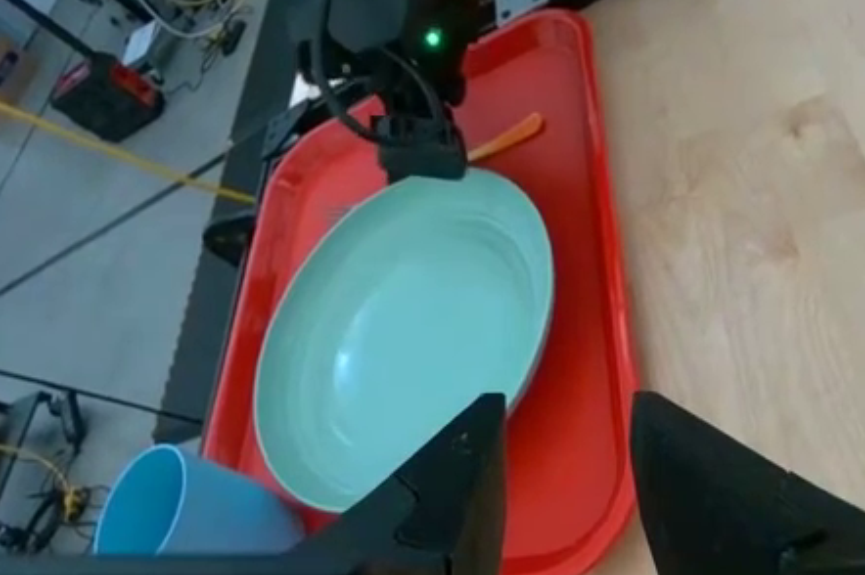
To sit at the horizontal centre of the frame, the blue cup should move right.
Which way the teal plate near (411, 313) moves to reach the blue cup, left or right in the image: left.
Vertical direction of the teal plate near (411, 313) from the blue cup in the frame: up
